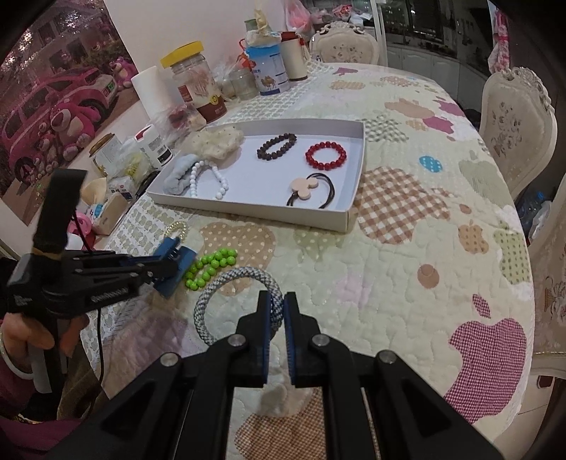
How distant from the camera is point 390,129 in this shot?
0.314m

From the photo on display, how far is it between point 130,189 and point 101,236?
124 mm

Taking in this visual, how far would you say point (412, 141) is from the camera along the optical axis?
11.36 inches

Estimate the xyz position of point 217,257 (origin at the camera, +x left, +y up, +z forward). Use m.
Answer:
(0.062, -0.017, 0.236)

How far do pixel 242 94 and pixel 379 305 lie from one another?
0.703 m

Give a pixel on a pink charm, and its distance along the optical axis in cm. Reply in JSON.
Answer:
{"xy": [303, 187], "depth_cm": 26.7}

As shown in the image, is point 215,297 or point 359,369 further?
point 215,297

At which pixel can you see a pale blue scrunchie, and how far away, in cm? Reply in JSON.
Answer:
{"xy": [178, 175], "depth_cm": 32.0}

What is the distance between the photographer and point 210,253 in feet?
0.844

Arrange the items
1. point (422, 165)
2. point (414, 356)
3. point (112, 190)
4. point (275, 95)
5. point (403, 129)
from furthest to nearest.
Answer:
point (275, 95), point (112, 190), point (403, 129), point (422, 165), point (414, 356)

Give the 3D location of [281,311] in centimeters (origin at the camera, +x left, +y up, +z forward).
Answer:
(-0.5, -4.0, 11.9)

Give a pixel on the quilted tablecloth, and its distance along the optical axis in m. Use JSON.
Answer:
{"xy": [425, 269], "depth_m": 0.177}

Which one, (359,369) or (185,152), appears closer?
(359,369)

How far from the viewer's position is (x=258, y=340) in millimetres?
83

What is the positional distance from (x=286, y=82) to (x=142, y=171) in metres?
0.484

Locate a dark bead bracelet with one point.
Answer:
(277, 146)

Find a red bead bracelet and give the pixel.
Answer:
[325, 156]

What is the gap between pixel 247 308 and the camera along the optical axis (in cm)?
20.6

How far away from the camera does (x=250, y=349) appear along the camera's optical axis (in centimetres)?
7.8

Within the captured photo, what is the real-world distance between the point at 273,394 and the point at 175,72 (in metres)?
0.697

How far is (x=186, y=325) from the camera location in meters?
0.210

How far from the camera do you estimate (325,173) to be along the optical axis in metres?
0.282

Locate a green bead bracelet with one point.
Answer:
[211,268]
